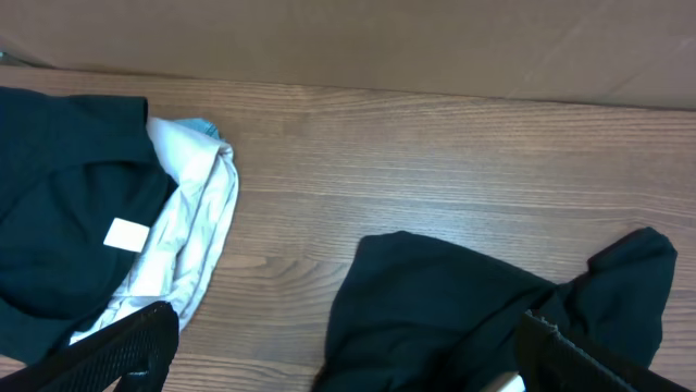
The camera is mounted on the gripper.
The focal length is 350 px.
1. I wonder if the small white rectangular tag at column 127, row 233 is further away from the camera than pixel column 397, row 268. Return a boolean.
false
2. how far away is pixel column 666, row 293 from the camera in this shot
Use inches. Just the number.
16.2
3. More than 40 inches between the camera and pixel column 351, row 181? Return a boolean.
false
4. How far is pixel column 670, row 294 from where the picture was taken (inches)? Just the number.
17.6
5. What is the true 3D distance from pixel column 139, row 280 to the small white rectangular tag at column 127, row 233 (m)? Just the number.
0.056
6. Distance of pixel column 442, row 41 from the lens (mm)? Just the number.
397
